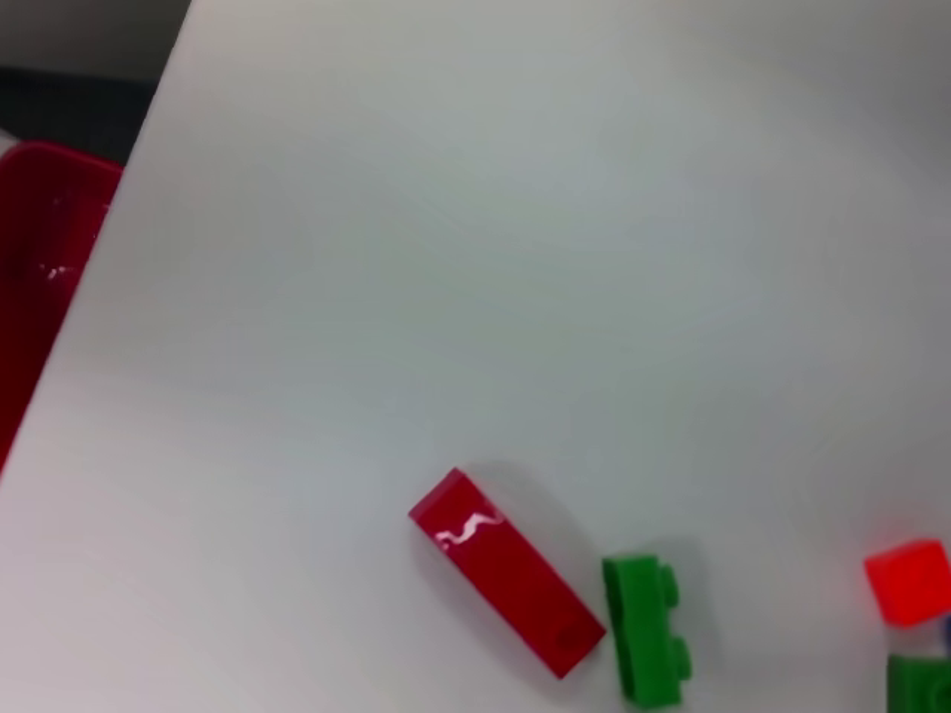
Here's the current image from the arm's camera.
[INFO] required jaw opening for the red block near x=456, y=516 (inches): 0.6
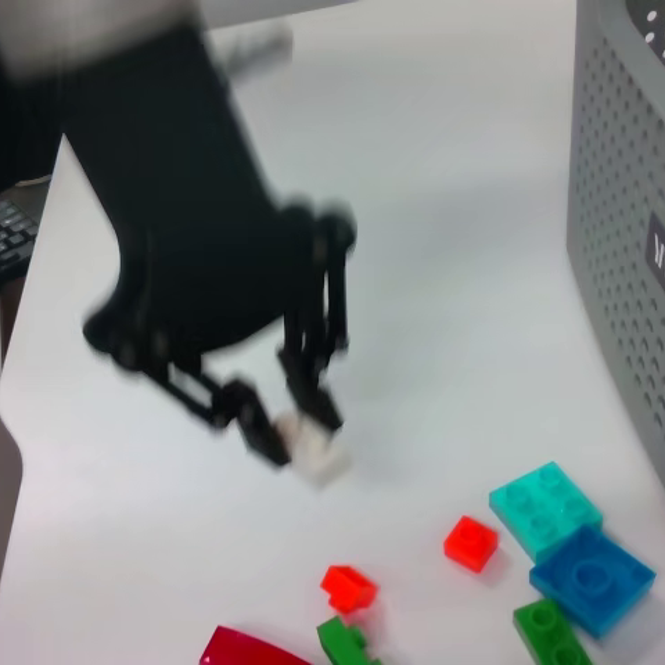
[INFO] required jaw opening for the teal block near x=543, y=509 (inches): 1.2
